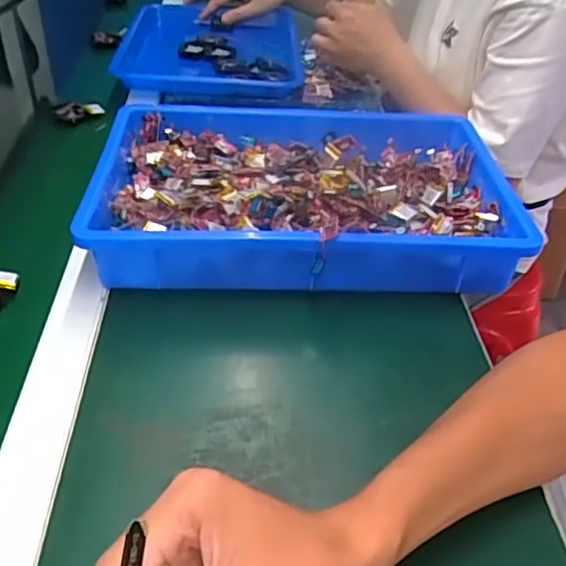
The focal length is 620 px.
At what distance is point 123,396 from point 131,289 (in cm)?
11.3

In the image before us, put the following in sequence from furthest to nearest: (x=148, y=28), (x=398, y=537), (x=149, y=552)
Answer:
1. (x=148, y=28)
2. (x=398, y=537)
3. (x=149, y=552)

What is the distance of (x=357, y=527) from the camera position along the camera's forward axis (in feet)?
0.956

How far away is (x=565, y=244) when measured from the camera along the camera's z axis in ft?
4.937

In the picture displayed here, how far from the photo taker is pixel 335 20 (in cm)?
81.3

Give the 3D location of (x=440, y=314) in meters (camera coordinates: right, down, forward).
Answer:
(0.130, 0.026, 0.511)

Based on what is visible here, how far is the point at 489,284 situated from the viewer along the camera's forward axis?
20.37 inches

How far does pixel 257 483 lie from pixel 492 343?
2.581 feet

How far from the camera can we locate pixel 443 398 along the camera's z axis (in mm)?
442

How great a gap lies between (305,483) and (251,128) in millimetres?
390

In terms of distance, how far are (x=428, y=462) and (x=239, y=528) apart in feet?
0.376

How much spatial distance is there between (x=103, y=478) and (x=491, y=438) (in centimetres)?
23.2

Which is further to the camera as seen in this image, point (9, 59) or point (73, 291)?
point (9, 59)

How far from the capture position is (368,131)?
2.157 ft

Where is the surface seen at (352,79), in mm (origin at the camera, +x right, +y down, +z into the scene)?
(96, -282, 864)

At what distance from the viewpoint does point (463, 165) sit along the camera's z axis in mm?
630

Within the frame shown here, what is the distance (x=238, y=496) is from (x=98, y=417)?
0.164 metres

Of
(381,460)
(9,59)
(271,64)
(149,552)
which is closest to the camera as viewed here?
(149,552)

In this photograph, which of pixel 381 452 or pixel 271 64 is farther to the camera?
pixel 271 64

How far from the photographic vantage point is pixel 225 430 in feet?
1.347

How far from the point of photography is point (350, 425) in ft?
1.385

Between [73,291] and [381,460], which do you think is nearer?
[381,460]

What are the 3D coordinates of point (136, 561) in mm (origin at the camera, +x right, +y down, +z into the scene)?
(-60, 114, 255)
